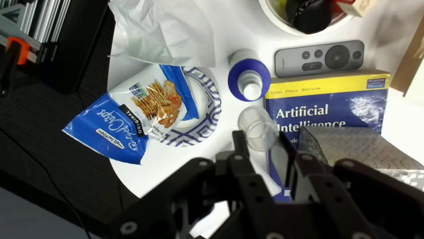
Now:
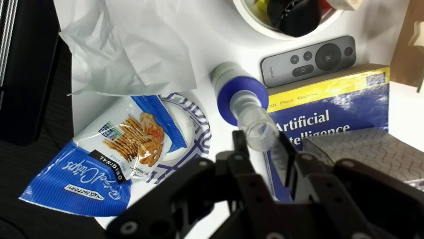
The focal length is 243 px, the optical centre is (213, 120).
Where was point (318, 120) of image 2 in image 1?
[318, 113]
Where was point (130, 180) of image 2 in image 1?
[147, 136]
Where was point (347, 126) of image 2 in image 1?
[343, 122]
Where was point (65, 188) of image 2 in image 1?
[96, 130]
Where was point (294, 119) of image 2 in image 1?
[296, 108]
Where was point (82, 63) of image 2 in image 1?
[123, 32]
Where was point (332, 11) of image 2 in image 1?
[344, 15]
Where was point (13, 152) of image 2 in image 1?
[45, 107]
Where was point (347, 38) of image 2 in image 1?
[357, 43]
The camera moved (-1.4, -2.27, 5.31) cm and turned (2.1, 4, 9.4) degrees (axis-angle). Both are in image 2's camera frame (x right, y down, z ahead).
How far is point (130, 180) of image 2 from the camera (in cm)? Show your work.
Same point in image 1: (147, 136)
Lens distortion: small
Corrected for the turn = (147, 136) rotated by (-2.1, -4, -9.4) degrees = (133, 158)
Disparity in y = 158 − 180 = -22 px
Pixels from centre = 158 − 120 = 38 px
Depth = (focal length × move down − pixels from centre × move ahead) / disparity = (243 × (-2.27) − 38 × 5.31) / (-22) = (-551.61 − 201.78) / (-22) = -753.39 / (-22) = 34.2 cm
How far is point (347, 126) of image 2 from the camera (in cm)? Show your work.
Same point in image 1: (343, 122)
Lens distortion: small
Corrected for the turn = (343, 122) rotated by (-2.1, -4, -9.4) degrees = (321, 111)
Disparity in x = 321 − 347 = -26 px
Pixels from centre = 321 − 213 = 108 px
Depth = (focal length × move right − pixels from centre × move ahead) / disparity = (243 × (-1.4) − 108 × 5.31) / (-26) = (-340.2 − 573.48) / (-26) = -913.68 / (-26) = 35.1 cm
